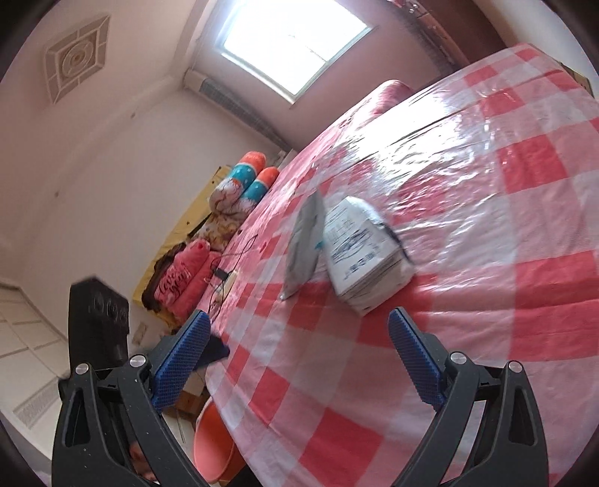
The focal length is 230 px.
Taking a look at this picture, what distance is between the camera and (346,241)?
19.8cm

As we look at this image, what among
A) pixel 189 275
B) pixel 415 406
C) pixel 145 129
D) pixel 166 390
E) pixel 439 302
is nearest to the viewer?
pixel 166 390

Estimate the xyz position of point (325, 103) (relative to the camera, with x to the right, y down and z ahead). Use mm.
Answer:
(278, -1696, 2343)

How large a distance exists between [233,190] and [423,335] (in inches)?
82.03

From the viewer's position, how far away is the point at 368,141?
38.6cm

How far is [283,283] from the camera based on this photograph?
333 millimetres

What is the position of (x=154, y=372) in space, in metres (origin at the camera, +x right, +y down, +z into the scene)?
(-0.053, 0.045, 0.061)

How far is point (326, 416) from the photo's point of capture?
140 mm

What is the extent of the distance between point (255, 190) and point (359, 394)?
6.911 feet

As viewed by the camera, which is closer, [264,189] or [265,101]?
[264,189]

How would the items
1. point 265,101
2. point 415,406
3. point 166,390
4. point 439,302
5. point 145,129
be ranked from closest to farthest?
point 166,390, point 415,406, point 439,302, point 145,129, point 265,101

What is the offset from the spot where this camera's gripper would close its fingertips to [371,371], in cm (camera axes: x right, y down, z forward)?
(4.7, 5.0, 1.0)

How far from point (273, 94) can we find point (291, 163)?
1263 millimetres

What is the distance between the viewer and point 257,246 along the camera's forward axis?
1079 mm

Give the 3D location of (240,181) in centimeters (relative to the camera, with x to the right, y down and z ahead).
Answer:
(-56.9, -60.3, 202.2)

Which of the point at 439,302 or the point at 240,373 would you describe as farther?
the point at 240,373

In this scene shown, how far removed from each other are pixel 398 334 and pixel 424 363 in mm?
27

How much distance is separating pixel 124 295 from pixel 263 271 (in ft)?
7.139

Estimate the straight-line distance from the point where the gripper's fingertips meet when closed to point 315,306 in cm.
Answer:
11.3

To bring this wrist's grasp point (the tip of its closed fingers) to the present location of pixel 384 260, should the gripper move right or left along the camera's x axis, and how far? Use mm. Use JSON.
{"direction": "right", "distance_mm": 57}

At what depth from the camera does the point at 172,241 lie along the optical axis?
2125 mm

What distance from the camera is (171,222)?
7.222 ft

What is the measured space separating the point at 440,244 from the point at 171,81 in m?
3.521

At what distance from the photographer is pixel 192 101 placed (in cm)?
251.2

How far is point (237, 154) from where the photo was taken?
2829mm

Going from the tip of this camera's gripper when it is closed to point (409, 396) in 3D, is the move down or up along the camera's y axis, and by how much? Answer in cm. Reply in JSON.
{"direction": "down", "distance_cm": 5.2}

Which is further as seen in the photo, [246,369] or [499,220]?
[246,369]
